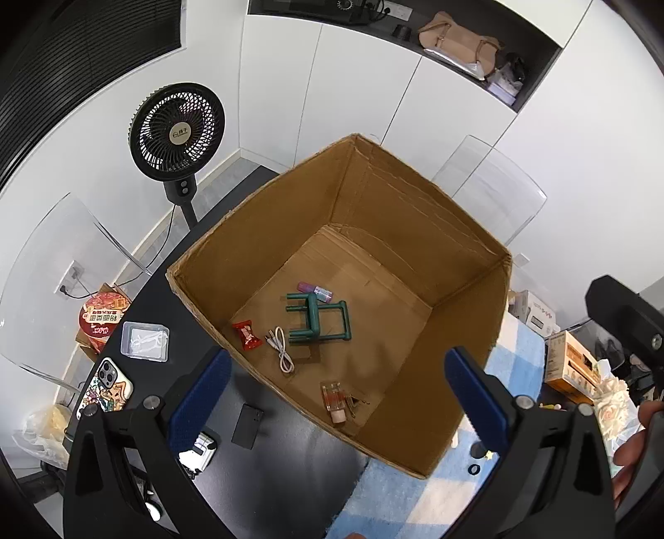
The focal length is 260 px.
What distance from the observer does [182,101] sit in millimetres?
365

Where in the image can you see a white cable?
(281, 350)

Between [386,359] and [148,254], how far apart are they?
4.404 feet

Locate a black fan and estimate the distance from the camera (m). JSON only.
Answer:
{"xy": [176, 129], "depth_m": 0.389}

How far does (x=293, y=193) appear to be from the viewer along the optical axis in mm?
287

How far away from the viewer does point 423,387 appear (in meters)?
0.278

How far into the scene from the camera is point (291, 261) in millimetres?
432

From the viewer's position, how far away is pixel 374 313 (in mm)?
424

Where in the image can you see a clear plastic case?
(145, 342)

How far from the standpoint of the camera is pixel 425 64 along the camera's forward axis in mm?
667

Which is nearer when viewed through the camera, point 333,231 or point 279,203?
point 279,203

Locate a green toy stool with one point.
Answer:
(318,317)

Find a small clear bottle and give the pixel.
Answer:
(333, 398)

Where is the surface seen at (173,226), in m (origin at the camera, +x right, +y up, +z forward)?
(-0.935, 0.272, 1.214)

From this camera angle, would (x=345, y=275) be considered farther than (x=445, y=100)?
No

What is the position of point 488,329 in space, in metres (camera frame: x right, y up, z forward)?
(0.162, -0.060, 0.236)

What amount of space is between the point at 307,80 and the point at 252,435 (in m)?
1.271

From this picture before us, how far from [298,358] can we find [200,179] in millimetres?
1383

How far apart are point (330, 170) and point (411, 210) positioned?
0.129m

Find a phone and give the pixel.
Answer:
(106, 386)

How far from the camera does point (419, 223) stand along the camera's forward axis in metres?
0.361

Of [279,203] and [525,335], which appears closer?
[279,203]

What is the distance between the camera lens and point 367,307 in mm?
427
